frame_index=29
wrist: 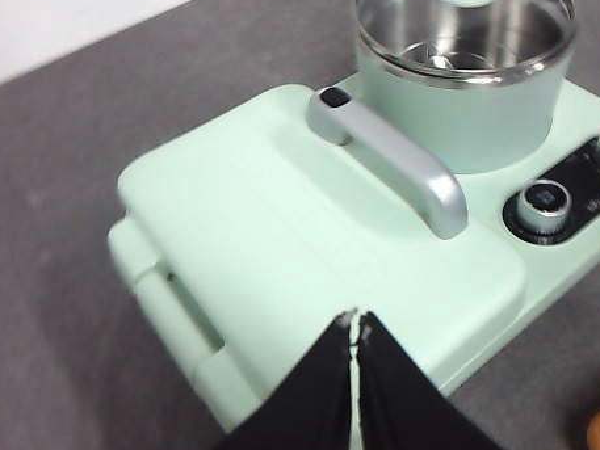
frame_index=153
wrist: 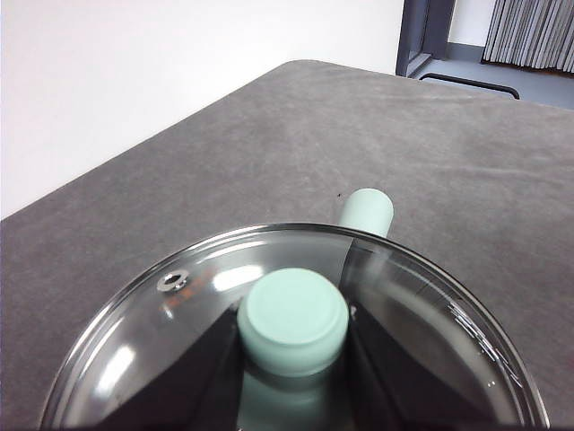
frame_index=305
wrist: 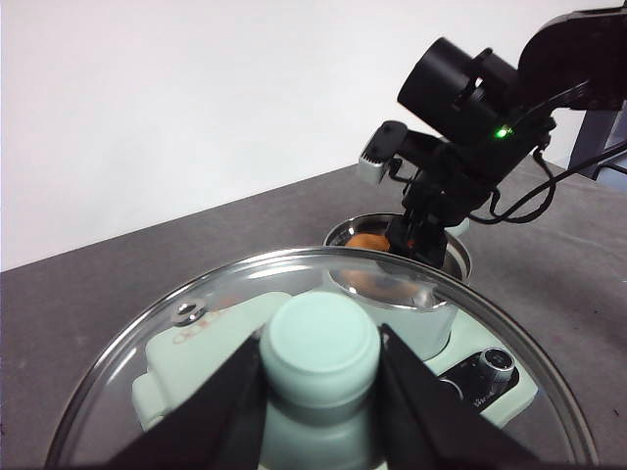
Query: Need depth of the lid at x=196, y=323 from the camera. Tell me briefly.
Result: About 6.9 inches.
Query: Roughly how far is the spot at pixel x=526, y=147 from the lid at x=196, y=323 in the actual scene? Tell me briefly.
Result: roughly 11.7 inches
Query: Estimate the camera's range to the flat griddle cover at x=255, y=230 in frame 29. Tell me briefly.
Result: 15.0 inches.
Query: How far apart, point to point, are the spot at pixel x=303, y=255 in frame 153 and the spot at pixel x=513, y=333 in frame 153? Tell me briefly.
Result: They're about 8.7 inches apart.
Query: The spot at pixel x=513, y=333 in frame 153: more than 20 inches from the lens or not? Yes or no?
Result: no
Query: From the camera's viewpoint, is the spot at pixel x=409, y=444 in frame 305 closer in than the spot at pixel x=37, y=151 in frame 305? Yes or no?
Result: yes
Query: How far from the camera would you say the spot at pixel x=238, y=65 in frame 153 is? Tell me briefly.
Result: I'd say 27.0 inches.
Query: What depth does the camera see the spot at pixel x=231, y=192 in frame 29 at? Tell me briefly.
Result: I'd estimate 16.0 inches.
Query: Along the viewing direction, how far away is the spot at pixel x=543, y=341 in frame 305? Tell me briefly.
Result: 22.3 inches from the camera.
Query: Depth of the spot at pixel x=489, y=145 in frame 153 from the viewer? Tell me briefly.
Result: The depth is 21.3 inches.
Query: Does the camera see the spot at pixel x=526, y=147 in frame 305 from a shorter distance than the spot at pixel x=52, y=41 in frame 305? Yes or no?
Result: yes
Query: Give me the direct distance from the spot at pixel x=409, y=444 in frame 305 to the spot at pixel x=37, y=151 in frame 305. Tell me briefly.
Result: My estimate is 26.5 inches.
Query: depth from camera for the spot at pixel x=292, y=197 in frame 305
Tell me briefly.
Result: The camera is 33.2 inches from the spot at pixel x=292, y=197 in frame 305.
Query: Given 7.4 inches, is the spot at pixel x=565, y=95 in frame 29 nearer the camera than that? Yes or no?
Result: no
